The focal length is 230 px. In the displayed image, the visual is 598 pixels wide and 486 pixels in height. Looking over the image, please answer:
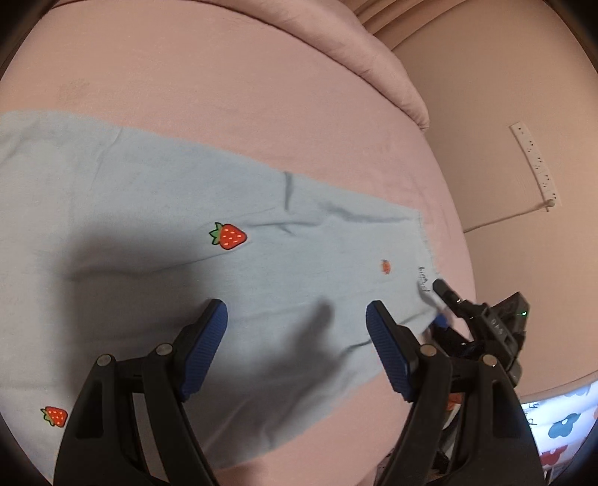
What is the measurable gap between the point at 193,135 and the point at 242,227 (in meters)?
0.079

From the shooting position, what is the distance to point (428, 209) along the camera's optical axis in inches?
14.95

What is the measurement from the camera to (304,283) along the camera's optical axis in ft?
0.476

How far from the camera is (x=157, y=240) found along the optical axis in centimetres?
9.8

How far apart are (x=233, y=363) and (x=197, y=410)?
0.034 meters

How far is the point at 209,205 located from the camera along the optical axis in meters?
0.122

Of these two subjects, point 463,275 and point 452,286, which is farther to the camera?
point 463,275

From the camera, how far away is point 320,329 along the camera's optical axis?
0.141 m

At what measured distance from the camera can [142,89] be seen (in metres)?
0.119

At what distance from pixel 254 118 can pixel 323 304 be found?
166 mm

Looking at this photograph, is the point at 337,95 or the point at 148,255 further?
the point at 337,95

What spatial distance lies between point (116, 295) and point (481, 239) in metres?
1.090

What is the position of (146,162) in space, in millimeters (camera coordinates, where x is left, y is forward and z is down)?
(84, 102, -45)

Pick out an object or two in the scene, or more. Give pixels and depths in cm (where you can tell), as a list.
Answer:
- rolled pink duvet (378, 64): 41.0 cm
- white power strip (535, 161)
- pink bed sheet (224, 94): 16.9 cm
- patterned cloth (564, 423)

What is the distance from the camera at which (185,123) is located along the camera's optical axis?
0.136 meters

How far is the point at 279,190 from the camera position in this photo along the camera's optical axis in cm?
15.3

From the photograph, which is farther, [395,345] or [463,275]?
[463,275]

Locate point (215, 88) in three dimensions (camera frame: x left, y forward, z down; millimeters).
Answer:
(75, 165, -141)
